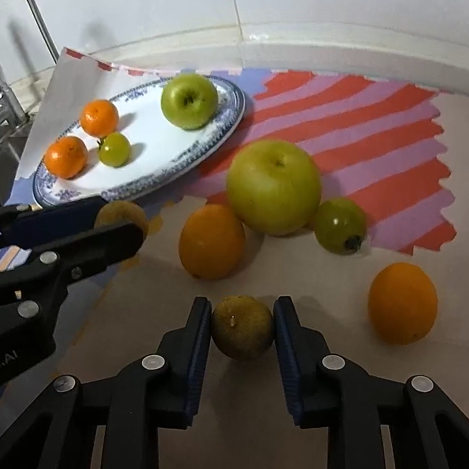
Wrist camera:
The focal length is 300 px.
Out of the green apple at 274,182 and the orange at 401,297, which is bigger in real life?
The green apple.
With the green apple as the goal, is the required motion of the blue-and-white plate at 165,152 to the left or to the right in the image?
Right.
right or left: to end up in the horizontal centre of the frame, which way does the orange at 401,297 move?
Left.
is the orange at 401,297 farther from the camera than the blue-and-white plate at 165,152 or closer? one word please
Closer.
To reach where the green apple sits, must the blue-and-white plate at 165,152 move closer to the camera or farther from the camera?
Closer.
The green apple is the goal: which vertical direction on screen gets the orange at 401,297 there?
Up.
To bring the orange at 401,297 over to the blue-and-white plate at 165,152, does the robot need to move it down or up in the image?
Up.
